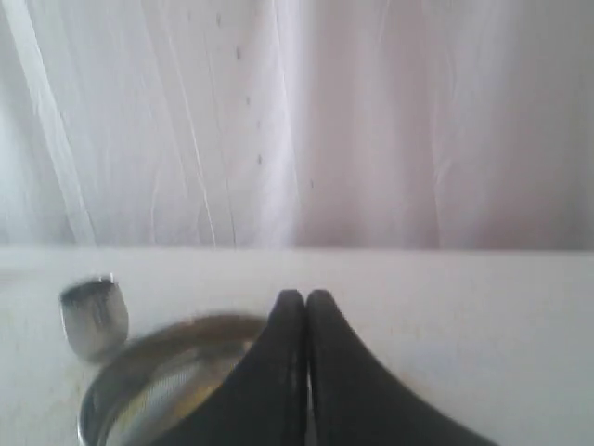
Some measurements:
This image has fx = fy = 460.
Sideways distance, fingertips to the sieve at pixel 155,383?
Answer:
13.9 cm to the left
In the eye-in-hand camera, how far vertically is the sieve at pixel 155,383 from the gripper's approach line?
Answer:
25.4 cm down
